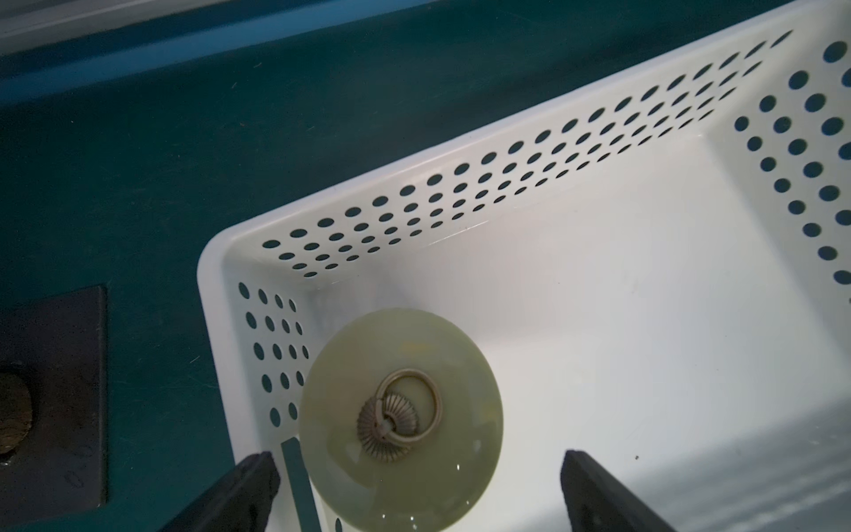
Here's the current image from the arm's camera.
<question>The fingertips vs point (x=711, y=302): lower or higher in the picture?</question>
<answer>lower</answer>
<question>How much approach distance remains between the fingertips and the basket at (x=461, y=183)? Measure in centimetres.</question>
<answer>10.5</answer>
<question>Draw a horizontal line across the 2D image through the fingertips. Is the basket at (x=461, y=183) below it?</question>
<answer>no</answer>
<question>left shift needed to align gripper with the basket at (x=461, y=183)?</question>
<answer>no</answer>
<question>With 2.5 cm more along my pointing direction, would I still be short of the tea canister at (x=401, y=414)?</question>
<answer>no</answer>
